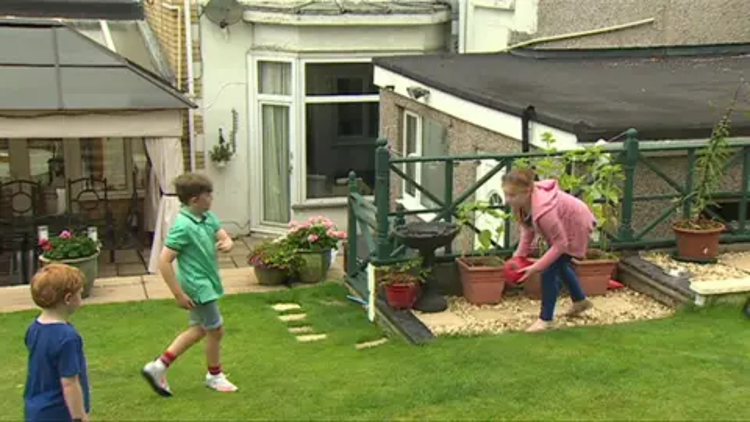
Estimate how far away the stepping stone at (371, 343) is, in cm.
701.2
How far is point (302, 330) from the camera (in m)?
7.832
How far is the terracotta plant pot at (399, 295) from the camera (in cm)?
732.4
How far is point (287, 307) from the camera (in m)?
8.695
